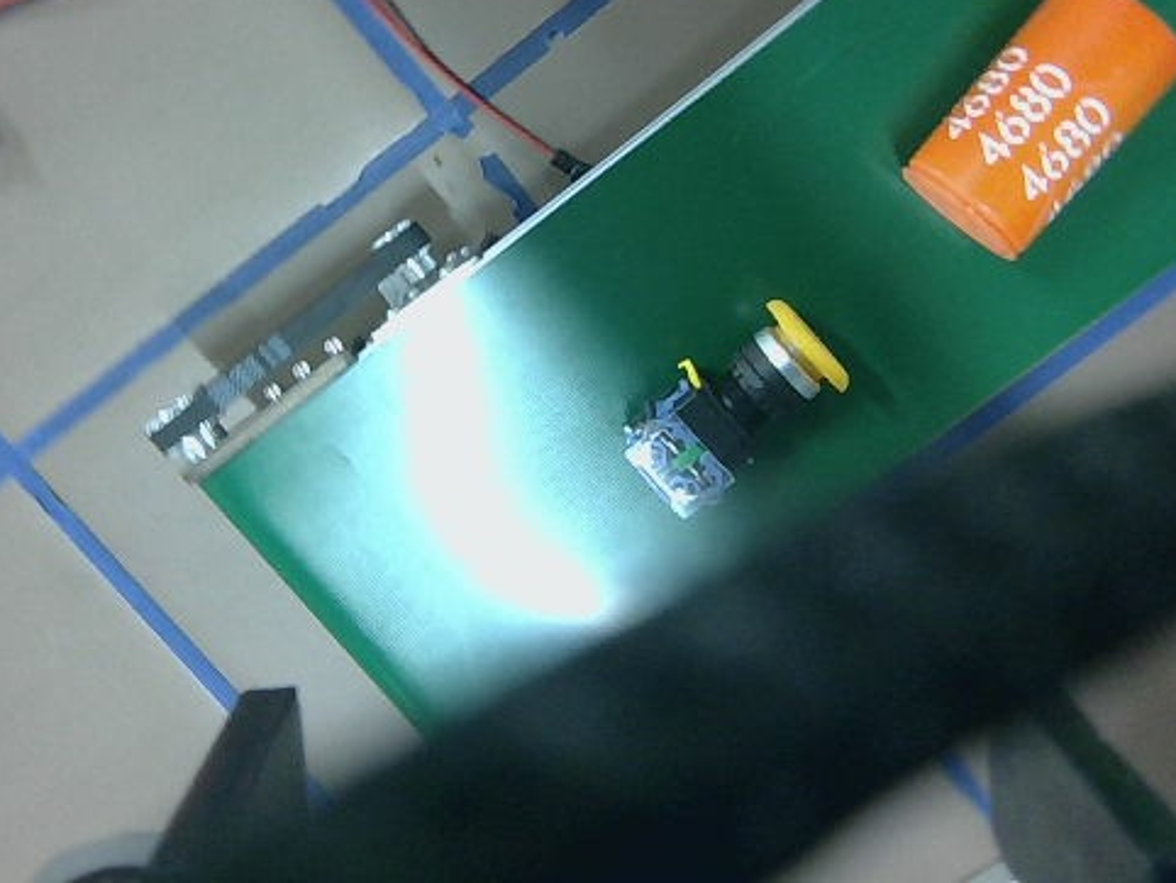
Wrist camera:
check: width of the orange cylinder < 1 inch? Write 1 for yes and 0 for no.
0

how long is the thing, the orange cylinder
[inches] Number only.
3.4

